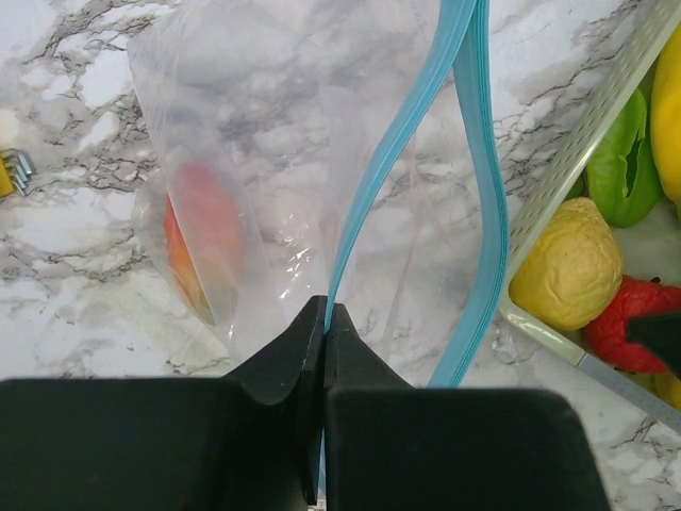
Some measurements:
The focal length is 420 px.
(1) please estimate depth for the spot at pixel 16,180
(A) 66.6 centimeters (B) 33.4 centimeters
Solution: (B) 33.4 centimeters
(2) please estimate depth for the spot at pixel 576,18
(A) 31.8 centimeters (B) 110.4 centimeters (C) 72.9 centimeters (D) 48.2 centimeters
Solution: (A) 31.8 centimeters
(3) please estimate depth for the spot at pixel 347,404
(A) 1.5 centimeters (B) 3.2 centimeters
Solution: (B) 3.2 centimeters
